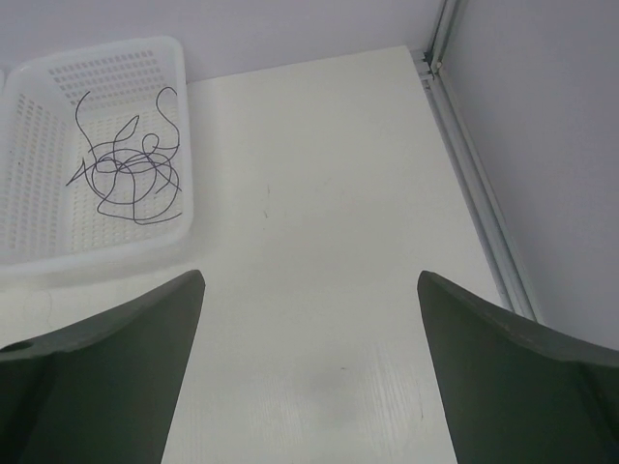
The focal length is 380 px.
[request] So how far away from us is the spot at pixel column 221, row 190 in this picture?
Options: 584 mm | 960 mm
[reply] 584 mm
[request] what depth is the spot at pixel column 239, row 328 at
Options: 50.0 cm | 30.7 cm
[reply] 50.0 cm
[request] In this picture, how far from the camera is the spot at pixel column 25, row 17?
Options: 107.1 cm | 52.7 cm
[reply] 52.7 cm
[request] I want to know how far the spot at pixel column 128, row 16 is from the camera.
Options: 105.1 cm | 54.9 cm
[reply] 54.9 cm
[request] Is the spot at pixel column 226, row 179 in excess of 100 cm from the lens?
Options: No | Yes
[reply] No
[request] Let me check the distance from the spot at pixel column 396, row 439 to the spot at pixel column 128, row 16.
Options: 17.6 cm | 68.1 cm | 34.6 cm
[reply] 68.1 cm
